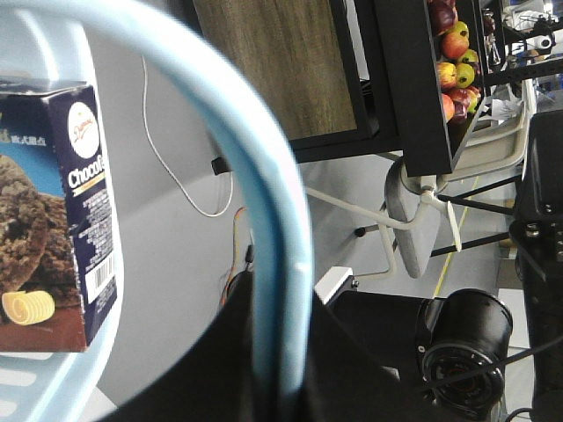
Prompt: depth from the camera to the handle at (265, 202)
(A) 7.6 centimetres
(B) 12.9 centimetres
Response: (A)

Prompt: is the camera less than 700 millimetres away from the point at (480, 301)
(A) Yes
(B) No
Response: (A)

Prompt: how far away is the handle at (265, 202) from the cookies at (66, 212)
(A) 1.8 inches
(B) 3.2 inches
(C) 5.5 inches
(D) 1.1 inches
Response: (C)

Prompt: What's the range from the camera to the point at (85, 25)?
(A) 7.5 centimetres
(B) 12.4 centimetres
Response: (A)

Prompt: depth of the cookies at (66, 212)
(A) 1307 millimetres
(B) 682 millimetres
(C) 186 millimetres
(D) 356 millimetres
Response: (C)

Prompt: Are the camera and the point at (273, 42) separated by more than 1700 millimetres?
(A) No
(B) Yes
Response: (A)

